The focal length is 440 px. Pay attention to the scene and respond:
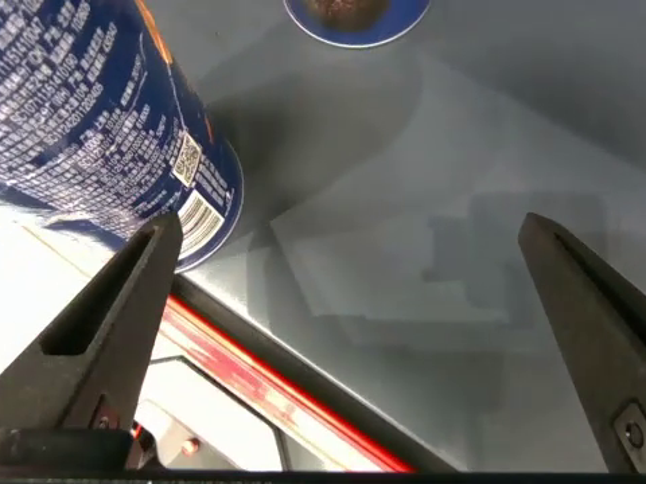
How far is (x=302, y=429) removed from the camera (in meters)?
0.159

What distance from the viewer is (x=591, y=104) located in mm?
171

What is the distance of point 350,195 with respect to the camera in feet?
0.549

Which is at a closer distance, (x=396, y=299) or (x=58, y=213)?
(x=58, y=213)

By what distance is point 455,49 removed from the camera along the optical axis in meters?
0.178

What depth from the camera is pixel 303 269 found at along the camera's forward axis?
0.531 feet

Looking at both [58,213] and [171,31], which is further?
[171,31]

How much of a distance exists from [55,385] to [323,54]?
0.156 metres

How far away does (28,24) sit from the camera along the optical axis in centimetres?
6.3

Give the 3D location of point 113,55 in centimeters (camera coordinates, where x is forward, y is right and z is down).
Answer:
(7.8, -3.8, -3.4)

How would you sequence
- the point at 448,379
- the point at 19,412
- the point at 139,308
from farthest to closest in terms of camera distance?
1. the point at 448,379
2. the point at 139,308
3. the point at 19,412

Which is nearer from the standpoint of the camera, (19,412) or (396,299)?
(19,412)

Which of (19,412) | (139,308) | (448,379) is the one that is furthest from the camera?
(448,379)

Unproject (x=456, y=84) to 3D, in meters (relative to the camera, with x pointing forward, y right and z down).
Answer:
(0.175, 0.053, -0.063)

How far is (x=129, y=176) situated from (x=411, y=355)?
0.354ft

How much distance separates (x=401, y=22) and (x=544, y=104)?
64mm

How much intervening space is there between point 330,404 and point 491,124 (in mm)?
121

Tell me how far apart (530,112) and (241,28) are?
0.122 metres

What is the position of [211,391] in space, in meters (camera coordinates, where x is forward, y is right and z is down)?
(0.181, -0.046, 0.062)

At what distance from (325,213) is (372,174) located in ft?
0.078

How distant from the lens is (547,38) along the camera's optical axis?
178 millimetres

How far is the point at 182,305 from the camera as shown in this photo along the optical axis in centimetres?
16.9

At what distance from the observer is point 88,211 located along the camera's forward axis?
0.330 ft
